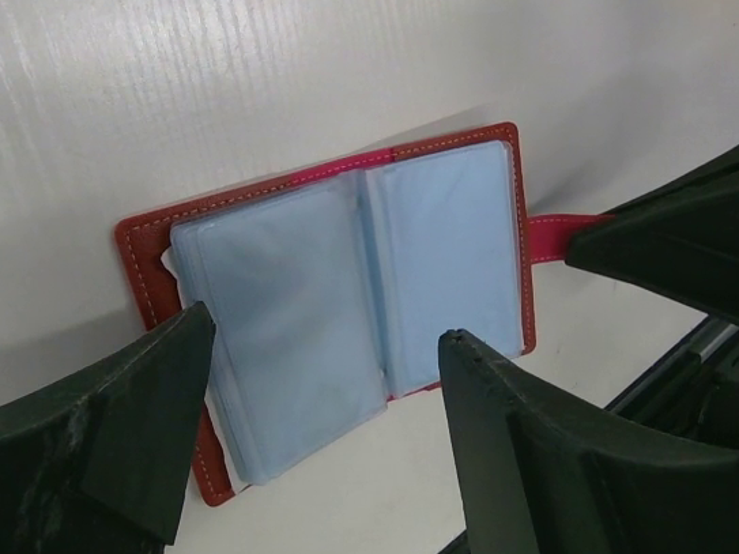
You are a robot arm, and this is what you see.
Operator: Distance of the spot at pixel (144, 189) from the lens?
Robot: 151 millimeters
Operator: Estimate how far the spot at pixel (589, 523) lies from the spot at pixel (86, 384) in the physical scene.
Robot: 87 millimeters
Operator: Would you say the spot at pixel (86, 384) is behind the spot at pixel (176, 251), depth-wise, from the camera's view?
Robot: no
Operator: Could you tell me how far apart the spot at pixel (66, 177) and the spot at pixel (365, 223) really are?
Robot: 97 millimeters
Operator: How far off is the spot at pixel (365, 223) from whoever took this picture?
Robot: 194 millimeters
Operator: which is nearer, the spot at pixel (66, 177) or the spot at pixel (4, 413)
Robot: the spot at pixel (4, 413)
